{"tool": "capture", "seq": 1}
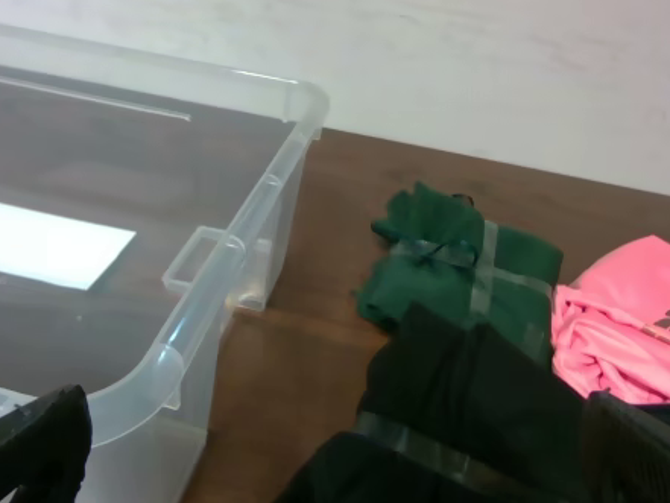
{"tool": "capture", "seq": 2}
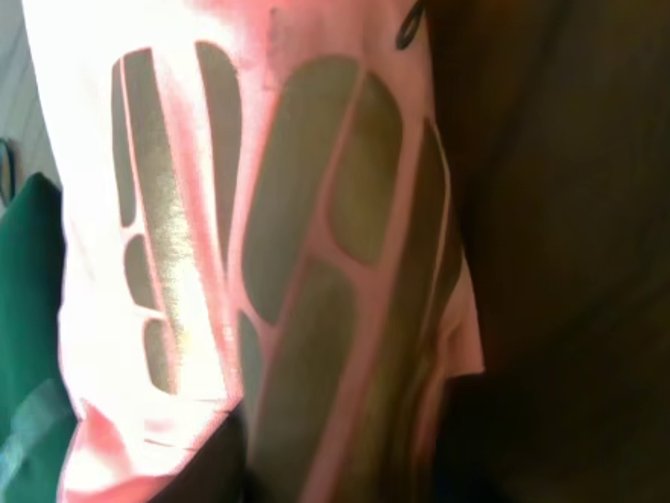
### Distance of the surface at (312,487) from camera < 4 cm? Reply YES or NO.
NO

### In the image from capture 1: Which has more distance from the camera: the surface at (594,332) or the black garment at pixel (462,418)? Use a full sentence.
Measured from the camera, the farther of the black garment at pixel (462,418) and the surface at (594,332) is the surface at (594,332).

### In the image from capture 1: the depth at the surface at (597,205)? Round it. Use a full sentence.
The surface at (597,205) has a depth from the camera of 55 cm.

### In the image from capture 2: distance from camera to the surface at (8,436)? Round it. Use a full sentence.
The distance between the lens and the surface at (8,436) is 16 cm.

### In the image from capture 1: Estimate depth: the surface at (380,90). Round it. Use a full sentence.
The range from the camera to the surface at (380,90) is 59 cm.

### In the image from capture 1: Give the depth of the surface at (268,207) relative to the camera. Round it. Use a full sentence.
The camera sees the surface at (268,207) at a depth of 21 cm.

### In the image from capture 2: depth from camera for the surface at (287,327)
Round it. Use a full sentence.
Relative to the camera, the surface at (287,327) sits at a depth of 7 cm.

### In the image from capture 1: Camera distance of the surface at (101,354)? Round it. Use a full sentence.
The range from the camera to the surface at (101,354) is 29 cm.

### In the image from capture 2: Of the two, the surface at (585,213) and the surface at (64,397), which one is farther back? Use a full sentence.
When the surface at (585,213) and the surface at (64,397) are compared by camera distance, the farther is the surface at (64,397).

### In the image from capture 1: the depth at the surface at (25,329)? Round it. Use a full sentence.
The surface at (25,329) lies at roughly 30 cm from the camera.

